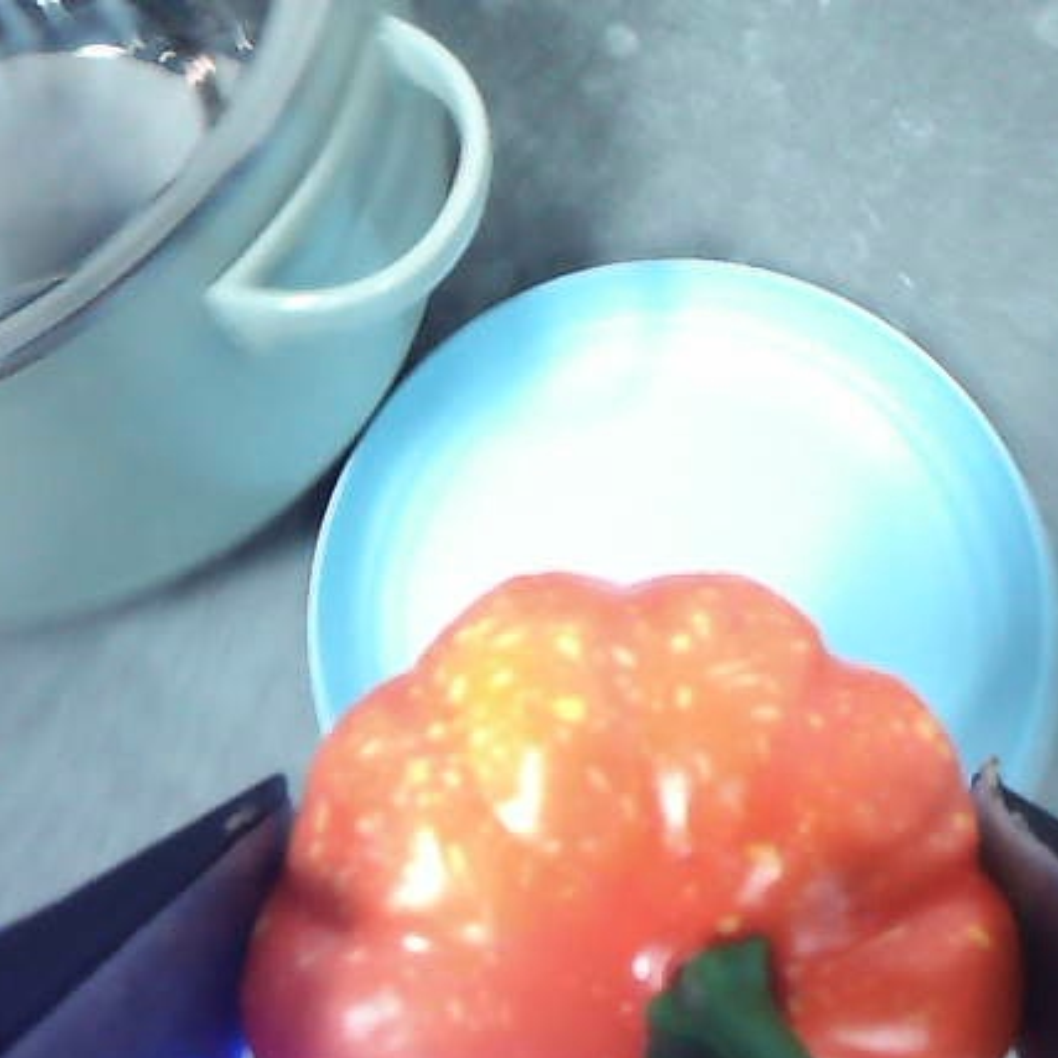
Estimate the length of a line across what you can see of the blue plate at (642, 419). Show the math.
Real span ≈ 19.5 cm
Edges: (340, 479), (1046, 541)
Span in the image = √((1046 - 340)² + (541 - 479)²) = 709 px
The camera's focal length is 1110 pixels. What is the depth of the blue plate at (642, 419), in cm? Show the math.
Depth = focal length · real span / span in the image = 1110 · 19.5 / 709 = 30.5 cm
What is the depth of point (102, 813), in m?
0.310
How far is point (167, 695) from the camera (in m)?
0.319
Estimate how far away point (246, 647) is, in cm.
32.3
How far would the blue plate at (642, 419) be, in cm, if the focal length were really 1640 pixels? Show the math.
Depth = focal length · real span / span in the image = 1640 · 19.5 / 709 = 45.1 cm
